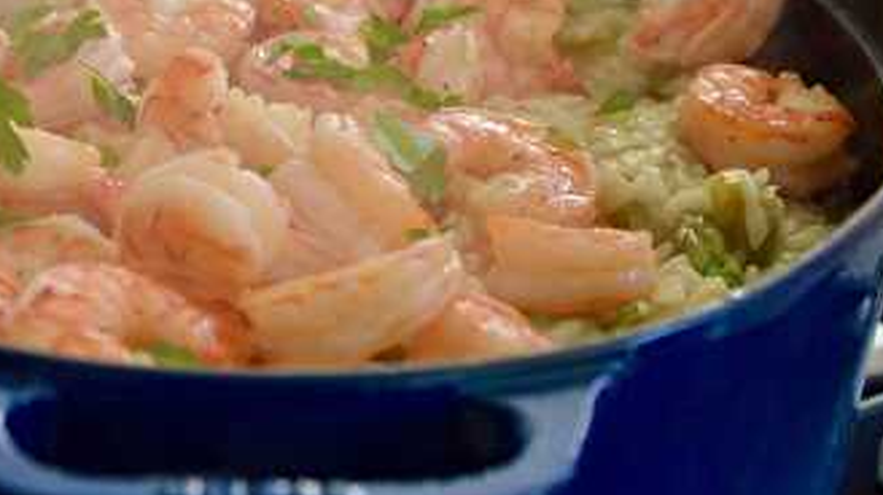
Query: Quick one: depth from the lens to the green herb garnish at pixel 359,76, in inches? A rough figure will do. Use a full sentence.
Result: The camera sees the green herb garnish at pixel 359,76 at a depth of 25 in.
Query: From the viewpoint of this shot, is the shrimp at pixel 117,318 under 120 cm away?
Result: yes
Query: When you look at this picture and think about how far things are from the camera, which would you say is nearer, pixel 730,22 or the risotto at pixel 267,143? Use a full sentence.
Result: In this photo, of pixel 730,22 and the risotto at pixel 267,143, the one closer to the camera is the risotto at pixel 267,143.
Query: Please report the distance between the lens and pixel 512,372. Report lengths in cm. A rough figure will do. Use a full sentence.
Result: The estimated depth of pixel 512,372 from the camera is 47 cm.
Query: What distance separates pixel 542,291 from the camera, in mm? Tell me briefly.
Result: Pixel 542,291 appears at a camera distance of 561 mm.
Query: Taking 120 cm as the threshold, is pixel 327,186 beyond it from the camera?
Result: no
